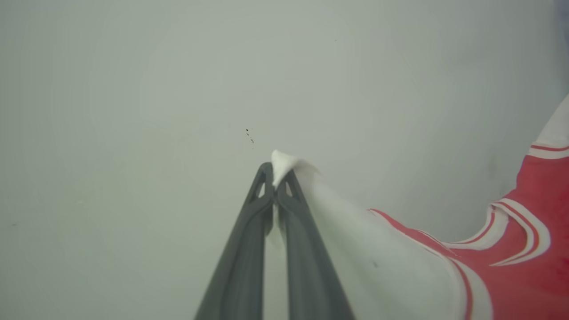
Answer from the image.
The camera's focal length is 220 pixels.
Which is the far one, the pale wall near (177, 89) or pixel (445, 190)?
Probably pixel (445, 190).
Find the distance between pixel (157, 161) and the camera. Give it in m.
It's roughly 0.476 meters from the lens.
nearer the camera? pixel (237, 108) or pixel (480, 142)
Pixel (237, 108) is in front.
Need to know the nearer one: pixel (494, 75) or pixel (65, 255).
pixel (65, 255)
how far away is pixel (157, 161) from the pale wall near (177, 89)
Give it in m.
That's roughly 0.169 meters.
